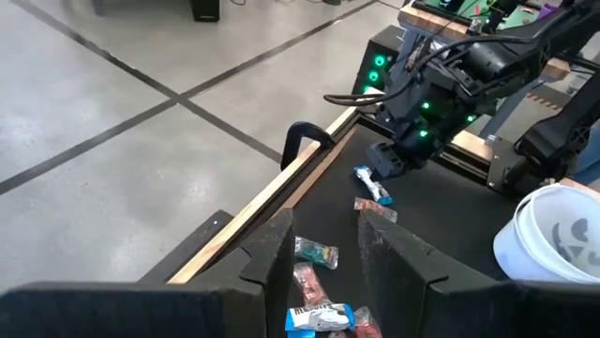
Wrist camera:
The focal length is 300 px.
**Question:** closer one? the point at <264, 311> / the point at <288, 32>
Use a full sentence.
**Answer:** Measured from the camera, the closer of the point at <264, 311> and the point at <288, 32> is the point at <264, 311>.

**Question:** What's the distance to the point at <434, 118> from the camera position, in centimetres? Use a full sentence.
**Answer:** The z-distance from the camera to the point at <434, 118> is 41.6 cm.

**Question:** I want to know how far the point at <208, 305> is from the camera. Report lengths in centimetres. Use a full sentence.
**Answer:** From the viewpoint of this photo, the point at <208, 305> is 3.4 cm away.

